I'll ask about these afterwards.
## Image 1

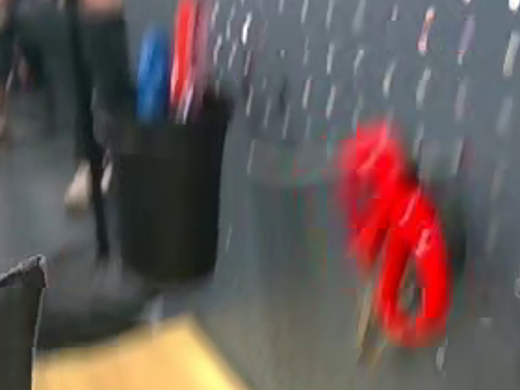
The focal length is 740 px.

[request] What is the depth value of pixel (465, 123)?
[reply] Along the camera's viewing axis, pixel (465, 123) is 29.9 cm out.
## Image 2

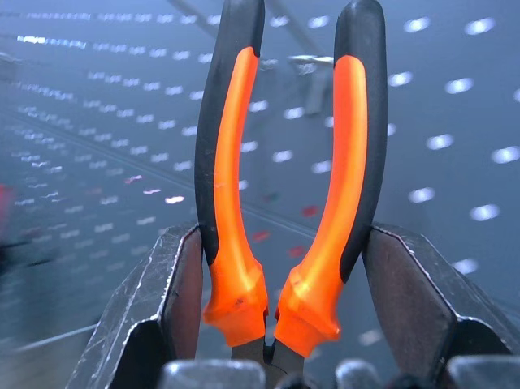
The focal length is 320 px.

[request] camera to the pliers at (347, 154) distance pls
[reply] The estimated depth of the pliers at (347, 154) from the camera is 8.7 cm.
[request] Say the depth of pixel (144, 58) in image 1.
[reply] Looking through the camera, pixel (144, 58) in image 1 is about 40.8 cm away.
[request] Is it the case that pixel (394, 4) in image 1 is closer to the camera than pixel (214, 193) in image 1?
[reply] yes
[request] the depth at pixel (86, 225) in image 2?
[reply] The distance from the camera to pixel (86, 225) in image 2 is 27.9 cm.
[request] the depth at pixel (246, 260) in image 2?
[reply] The photo places pixel (246, 260) in image 2 at a depth of 9.0 cm.
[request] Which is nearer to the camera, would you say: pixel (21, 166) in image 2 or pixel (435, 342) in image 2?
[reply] In the depth comparison of pixel (21, 166) in image 2 and pixel (435, 342) in image 2, the closer one is pixel (435, 342) in image 2.
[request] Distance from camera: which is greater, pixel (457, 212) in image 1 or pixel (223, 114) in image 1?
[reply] In terms of distance to the camera, between pixel (457, 212) in image 1 and pixel (223, 114) in image 1 the larger belongs to pixel (223, 114) in image 1.
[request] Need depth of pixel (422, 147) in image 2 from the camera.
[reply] The estimated depth of pixel (422, 147) in image 2 from the camera is 15.1 cm.
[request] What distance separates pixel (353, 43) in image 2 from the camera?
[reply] The range from the camera to pixel (353, 43) in image 2 is 8.9 cm.
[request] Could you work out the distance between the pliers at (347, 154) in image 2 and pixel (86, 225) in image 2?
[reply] Measured point to point, the pliers at (347, 154) in image 2 and pixel (86, 225) in image 2 are 26.2 cm apart.
